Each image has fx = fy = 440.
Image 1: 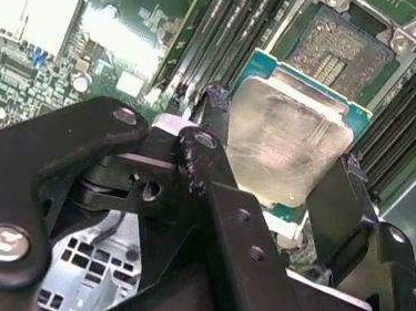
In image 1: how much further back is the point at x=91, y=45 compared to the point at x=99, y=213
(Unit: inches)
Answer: 6
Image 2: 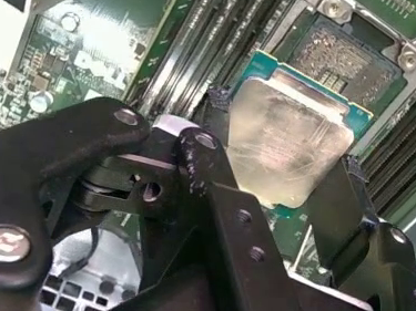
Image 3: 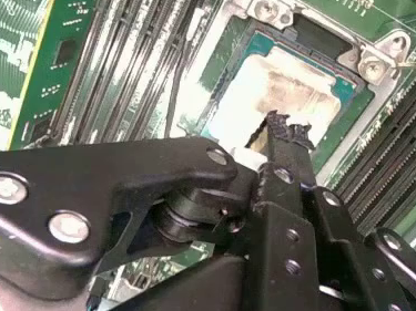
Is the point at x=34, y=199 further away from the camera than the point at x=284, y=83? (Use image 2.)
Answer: Nope.
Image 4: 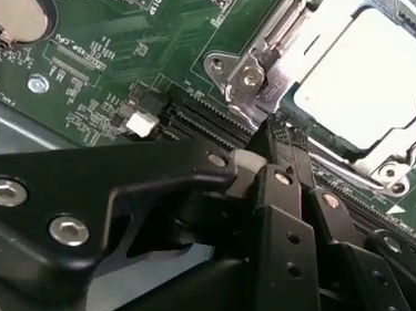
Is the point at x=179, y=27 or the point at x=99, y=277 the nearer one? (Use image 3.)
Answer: point at x=179, y=27
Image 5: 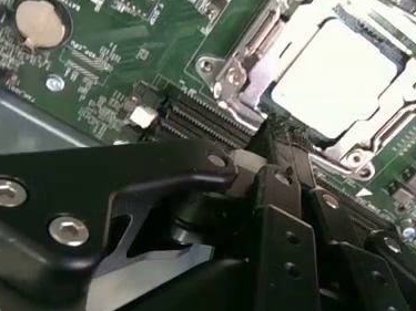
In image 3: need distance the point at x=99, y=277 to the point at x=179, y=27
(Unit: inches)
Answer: 6
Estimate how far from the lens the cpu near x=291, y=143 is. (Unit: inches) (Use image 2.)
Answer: 6
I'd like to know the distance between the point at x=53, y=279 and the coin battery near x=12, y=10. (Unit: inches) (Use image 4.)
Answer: 5
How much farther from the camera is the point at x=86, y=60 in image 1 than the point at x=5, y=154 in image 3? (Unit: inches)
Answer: 7
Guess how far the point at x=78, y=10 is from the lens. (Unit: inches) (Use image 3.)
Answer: 6
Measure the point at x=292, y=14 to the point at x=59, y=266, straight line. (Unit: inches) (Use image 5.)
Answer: 6
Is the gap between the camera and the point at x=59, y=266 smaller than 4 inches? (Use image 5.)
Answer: Yep.
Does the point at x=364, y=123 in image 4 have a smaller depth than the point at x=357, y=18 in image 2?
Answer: Yep.
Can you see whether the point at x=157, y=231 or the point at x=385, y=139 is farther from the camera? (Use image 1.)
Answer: point at x=385, y=139
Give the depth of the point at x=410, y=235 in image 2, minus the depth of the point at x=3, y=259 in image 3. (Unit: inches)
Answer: 7
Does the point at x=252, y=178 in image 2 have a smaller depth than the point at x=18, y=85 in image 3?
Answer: Yep.
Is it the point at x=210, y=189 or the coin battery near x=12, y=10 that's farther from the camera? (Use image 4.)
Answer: coin battery near x=12, y=10
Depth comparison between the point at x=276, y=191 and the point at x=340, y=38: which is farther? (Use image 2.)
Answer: point at x=340, y=38
